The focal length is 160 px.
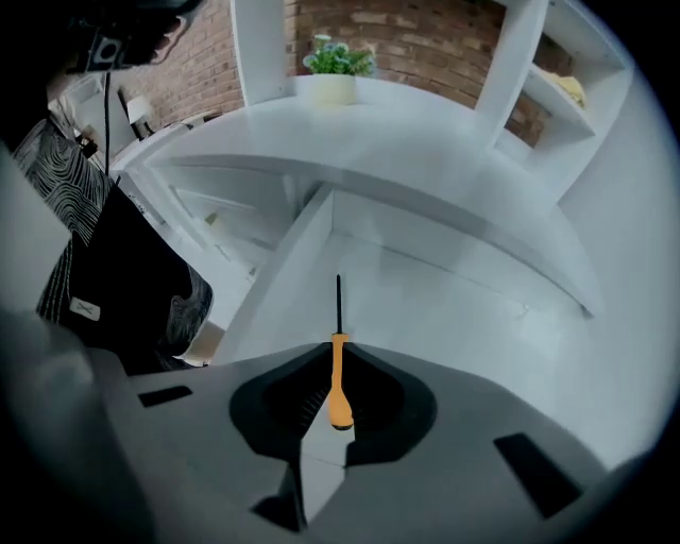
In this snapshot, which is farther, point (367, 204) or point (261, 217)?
point (261, 217)

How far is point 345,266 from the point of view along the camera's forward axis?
0.650 feet

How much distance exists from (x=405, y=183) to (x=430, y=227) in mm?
67

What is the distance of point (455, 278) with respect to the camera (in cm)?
19.9

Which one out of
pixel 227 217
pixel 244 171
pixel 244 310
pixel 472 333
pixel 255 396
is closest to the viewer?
pixel 255 396

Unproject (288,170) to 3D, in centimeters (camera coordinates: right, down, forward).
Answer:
(-4.3, -8.7, 13.0)

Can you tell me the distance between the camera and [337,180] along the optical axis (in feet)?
0.404

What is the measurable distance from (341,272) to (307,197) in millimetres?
98

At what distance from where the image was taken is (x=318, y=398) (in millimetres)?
86

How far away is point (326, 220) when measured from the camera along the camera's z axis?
0.187 metres

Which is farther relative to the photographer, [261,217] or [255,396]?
[261,217]

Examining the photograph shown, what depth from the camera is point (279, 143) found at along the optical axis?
118 millimetres

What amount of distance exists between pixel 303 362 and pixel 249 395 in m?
0.035

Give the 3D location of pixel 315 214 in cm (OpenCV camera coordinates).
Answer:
(-2.1, -5.3, 15.6)

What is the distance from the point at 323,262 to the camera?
199 millimetres

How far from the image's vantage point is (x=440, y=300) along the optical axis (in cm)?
18.9

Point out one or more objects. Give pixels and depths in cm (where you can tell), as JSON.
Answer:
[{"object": "open white drawer", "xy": [436, 309], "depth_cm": 18.4}, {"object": "screwdriver", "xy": [338, 375]}]

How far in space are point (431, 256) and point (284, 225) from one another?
202 mm
